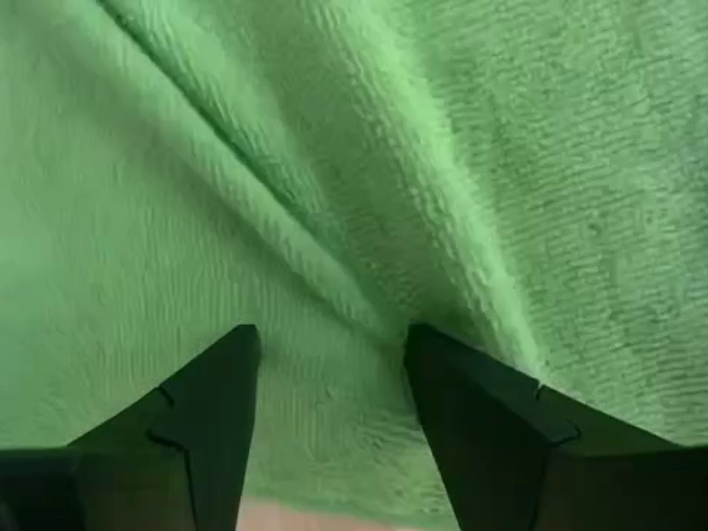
With depth held fixed, what translation aligns the gripper with the towel @ <339, 301>?
Answer:
About 3 millimeters left and 13 millimeters up.
Estimate how far from the lens the towel @ <339, 301> is.
Answer:
Its depth is about 101 millimeters.
